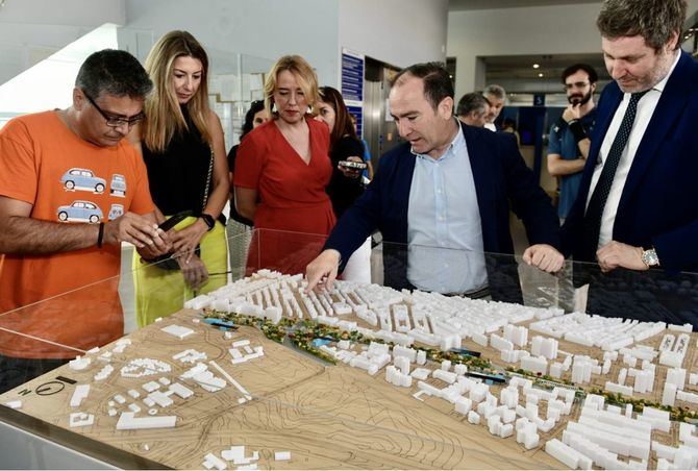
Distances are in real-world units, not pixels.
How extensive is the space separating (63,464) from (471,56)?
1235 centimetres

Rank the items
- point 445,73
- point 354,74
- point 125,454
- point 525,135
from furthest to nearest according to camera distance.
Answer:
point 525,135, point 354,74, point 445,73, point 125,454

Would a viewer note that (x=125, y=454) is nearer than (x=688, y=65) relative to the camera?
Yes

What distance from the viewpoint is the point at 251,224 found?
3.53 meters

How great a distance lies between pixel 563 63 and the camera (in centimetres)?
1309

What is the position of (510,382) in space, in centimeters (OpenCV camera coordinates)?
(47, 43, 170)

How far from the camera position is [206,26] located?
6168 millimetres

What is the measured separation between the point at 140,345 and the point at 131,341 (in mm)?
58

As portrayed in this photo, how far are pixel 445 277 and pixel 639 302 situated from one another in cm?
76

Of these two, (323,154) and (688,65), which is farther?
(323,154)

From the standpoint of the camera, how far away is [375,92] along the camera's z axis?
7.40 m

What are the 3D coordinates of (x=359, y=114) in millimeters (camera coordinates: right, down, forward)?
(129, -1428, 6879)

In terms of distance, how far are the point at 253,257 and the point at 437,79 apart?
1224 millimetres

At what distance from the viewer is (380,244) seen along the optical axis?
274 centimetres

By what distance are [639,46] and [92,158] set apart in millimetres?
2183

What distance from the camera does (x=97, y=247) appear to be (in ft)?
7.83

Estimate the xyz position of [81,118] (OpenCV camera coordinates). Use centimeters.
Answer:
(-106, -47, 233)

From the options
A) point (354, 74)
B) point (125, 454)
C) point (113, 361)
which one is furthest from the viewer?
point (354, 74)

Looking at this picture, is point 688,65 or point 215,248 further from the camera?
point 215,248

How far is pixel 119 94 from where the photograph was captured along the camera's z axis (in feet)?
7.54

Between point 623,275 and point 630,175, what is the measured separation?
1.41 feet

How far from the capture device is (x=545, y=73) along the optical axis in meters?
14.6

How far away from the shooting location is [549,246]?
2.43 meters
